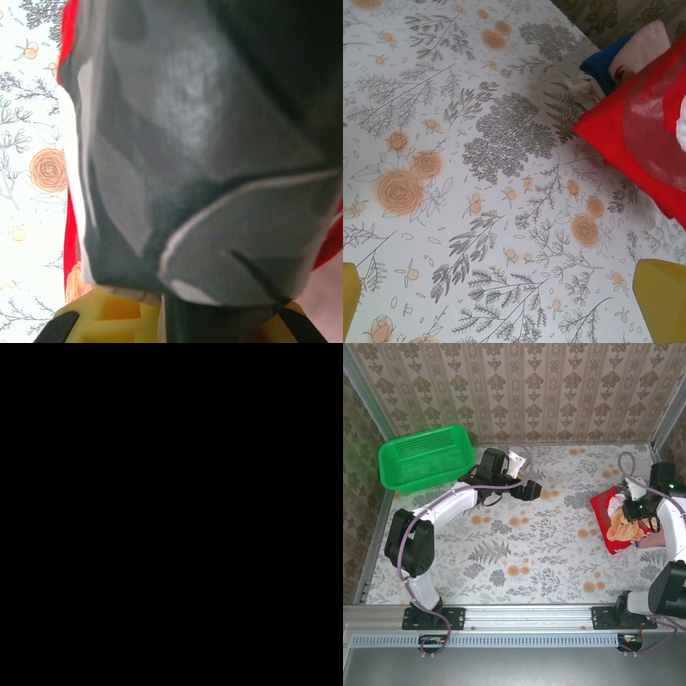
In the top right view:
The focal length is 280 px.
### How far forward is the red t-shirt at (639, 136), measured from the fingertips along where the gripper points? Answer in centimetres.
19.8 cm

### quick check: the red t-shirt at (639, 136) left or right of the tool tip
right

